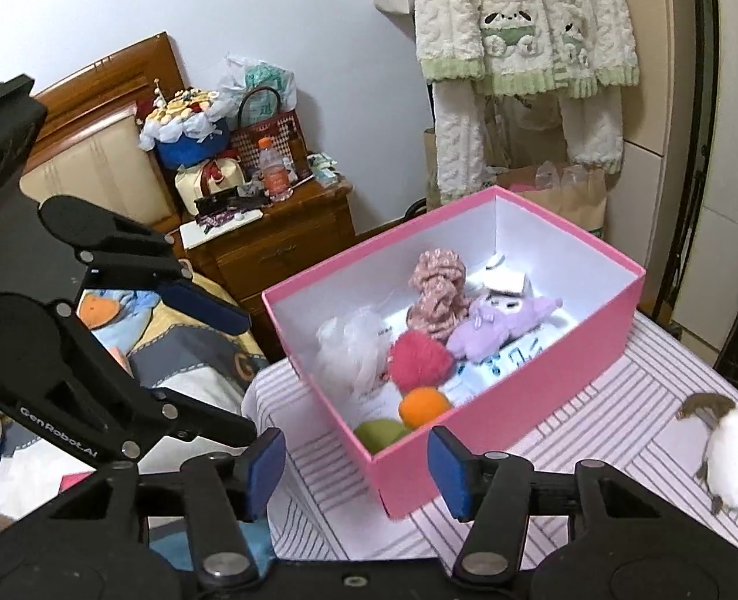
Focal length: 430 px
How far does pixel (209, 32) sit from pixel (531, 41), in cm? I get 89.8 centimeters.
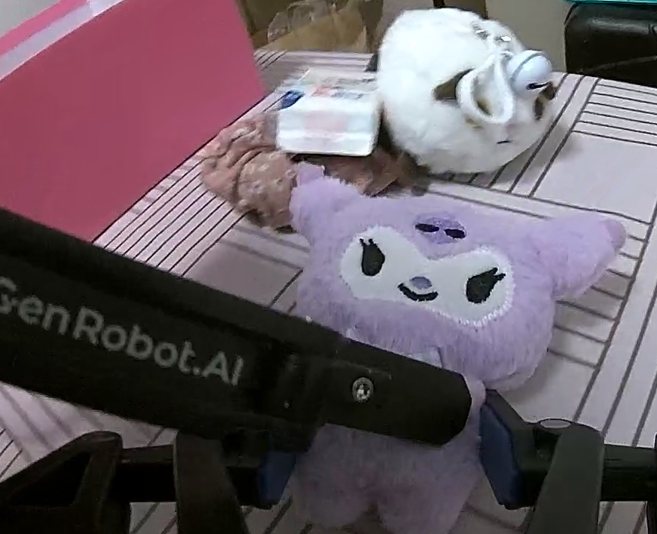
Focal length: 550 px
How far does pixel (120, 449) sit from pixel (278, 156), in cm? I get 16.3 centimeters.
